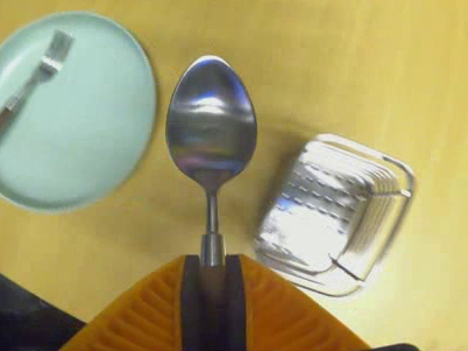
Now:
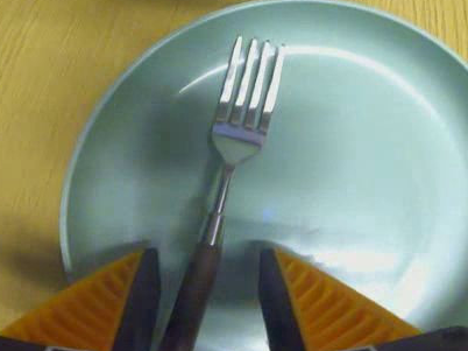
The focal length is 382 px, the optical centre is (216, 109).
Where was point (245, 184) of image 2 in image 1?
[41, 97]
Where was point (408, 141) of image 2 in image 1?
[115, 84]
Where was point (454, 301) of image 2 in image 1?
[118, 174]
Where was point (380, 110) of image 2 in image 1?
[106, 67]
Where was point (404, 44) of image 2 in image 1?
[121, 34]
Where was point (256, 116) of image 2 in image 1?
[52, 67]
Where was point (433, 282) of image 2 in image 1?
[111, 160]
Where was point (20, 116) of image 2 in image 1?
out of view
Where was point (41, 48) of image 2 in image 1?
out of view
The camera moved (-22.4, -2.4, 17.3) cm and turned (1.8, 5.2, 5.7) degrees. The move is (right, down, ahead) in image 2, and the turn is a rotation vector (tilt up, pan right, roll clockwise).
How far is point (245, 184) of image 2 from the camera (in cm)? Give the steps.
Match in image 1: (41, 97)
Lens distortion: too large to triangulate
Depth ≈ 17.1 cm
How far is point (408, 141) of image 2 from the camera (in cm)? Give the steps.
Match in image 1: (115, 84)
Lens distortion: too large to triangulate
Depth ≈ 17.1 cm
